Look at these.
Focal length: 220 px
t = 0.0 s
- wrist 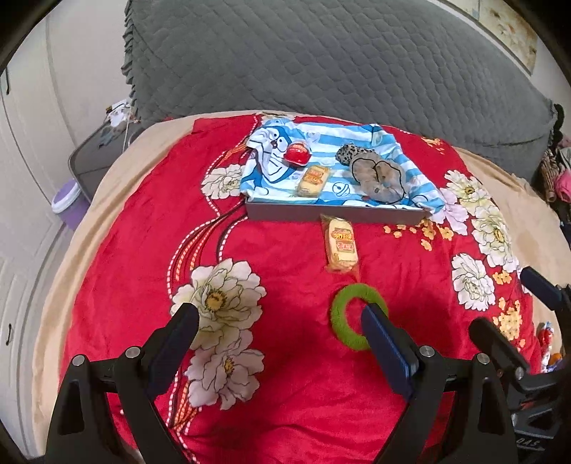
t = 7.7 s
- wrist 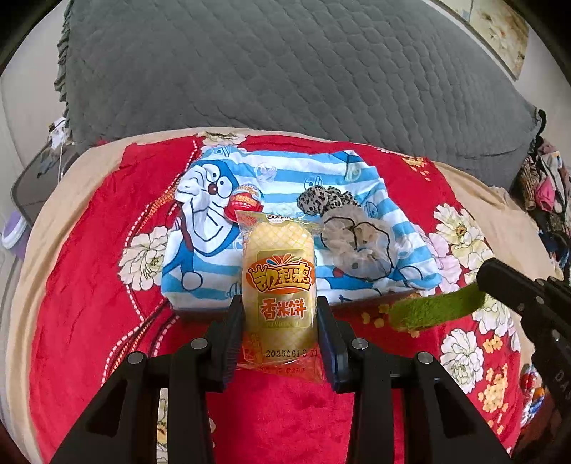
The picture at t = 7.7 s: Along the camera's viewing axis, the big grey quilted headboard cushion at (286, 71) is 42.2 centimeters out.
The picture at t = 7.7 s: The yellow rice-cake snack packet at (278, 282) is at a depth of 11.3 centimeters.
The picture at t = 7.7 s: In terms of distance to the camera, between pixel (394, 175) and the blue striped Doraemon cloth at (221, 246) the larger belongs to pixel (394, 175).
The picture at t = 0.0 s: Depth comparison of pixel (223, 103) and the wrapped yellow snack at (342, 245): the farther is pixel (223, 103).
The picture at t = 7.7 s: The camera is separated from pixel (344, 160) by 36.0 centimeters.
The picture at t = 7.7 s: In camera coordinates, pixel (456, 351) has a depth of 21.7 centimeters.
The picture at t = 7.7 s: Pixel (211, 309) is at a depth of 20.8 centimeters.
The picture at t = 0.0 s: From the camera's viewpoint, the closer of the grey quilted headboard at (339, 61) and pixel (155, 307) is pixel (155, 307).
